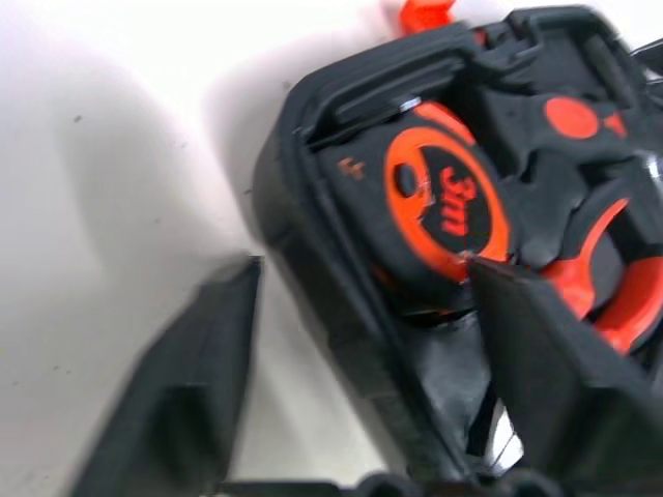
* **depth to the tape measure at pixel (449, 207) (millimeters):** 113
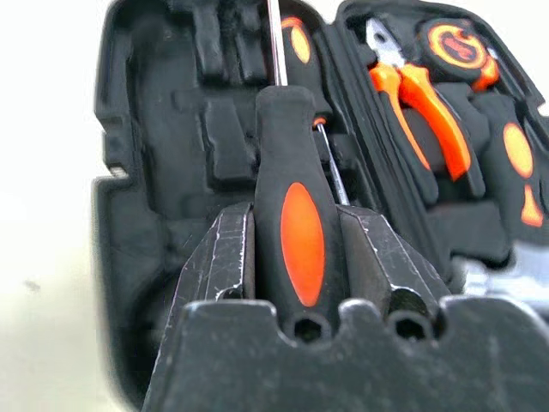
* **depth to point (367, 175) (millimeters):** 186
